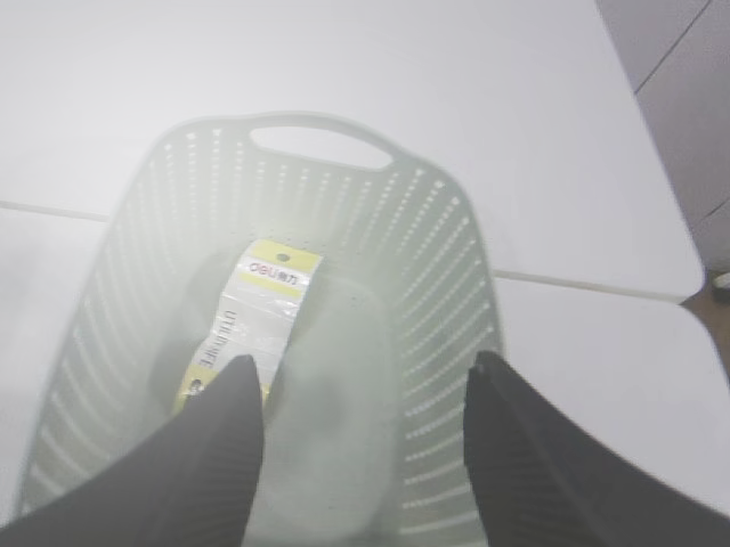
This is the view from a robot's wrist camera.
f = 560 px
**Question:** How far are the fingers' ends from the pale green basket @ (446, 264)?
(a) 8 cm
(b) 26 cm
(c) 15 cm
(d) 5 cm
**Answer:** c

